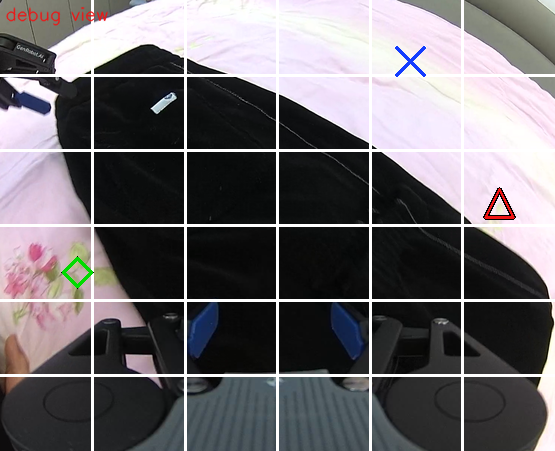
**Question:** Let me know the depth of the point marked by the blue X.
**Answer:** 53.5 cm

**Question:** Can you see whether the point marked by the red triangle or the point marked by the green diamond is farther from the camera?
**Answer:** the point marked by the red triangle

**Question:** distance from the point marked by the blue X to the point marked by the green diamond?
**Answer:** 75.1 cm

